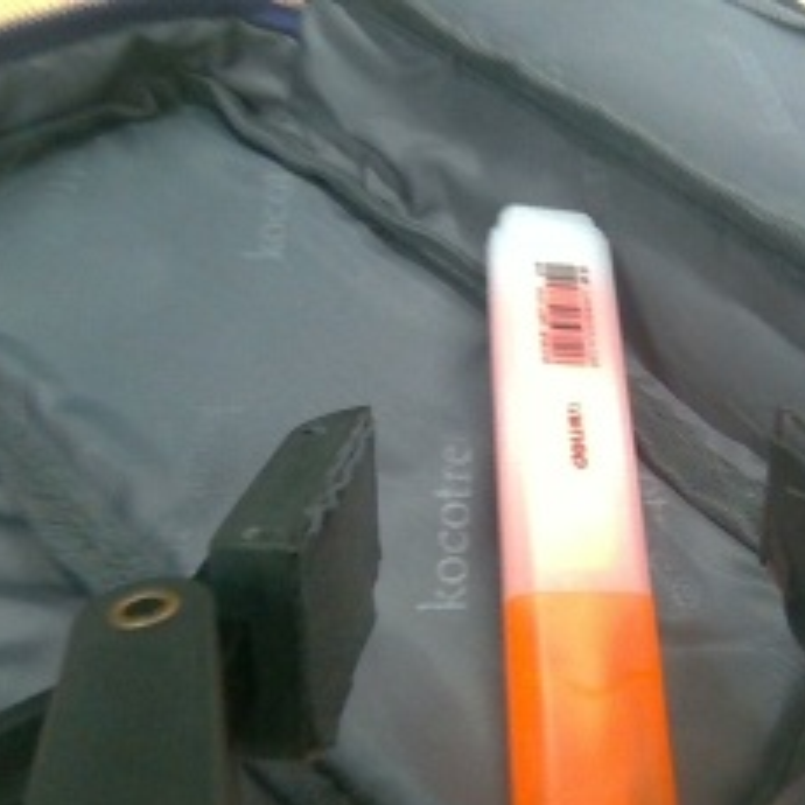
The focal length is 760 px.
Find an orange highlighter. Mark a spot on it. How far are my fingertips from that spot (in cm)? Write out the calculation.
Where the fingertips would meet: pixel (566, 463), depth: about 11.2 cm
Orange highlighter: pixel (568, 526), depth: about 13.0 cm
Ahead = object depth - fingertip depth = 13.0 - 11.2 = 1.8 cm
Right of the fingertips: about 0.2 cm
Down from the fingertips: about 1.2 cm
Total distance = sqrt(ahead^2 + right^2 + down^2) = sqrt(1.8^2 + 0.2^2 + 1.2^2) = 2.2 cm
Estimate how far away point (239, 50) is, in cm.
18.8
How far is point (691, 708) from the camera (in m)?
0.136
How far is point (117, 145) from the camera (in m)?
0.183
